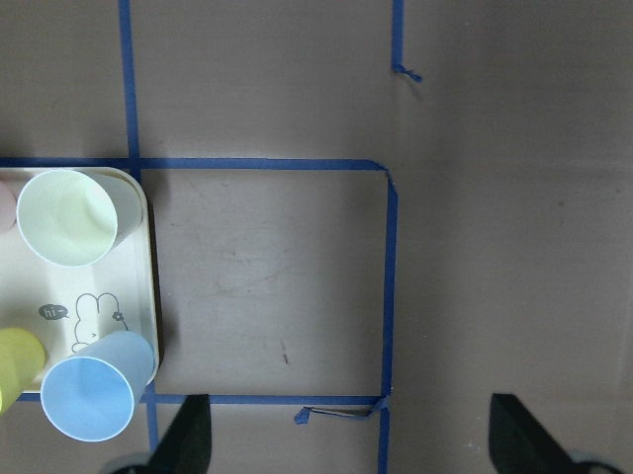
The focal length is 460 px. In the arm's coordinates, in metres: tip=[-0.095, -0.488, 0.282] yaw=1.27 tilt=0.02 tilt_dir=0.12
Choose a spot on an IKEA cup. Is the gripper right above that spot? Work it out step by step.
IKEA cup: pixel (23, 357)
Going straight down, the gripper lands at: (331, 260)
Offset right in the image ≈ -0.286 m
Offset up in the image ≈ -0.079 m
Image right, in the arm's axes = (cos(yaw), sin(yaw)) = (cos(1.27), sin(1.27)) = (0.296, 0.955)
Image up, in the arm's axes = (-sin(yaw), cos(yaw)) = (-0.955, 0.296)
Move = offset right × image right + offset up × image up = -0.286 × (0.296, 0.955) + (-0.079) × (-0.955, 0.296) = (-0.009, -0.297) m
Target = tip + move = (-0.095, -0.488) + (-0.009, -0.297) = (-0.104, -0.785) m
Length of the move = √((-0.009)² + (-0.297)²) = 0.297 m
Lined up (within 0.02 m)? 0.297 ≥ 0.02, so no
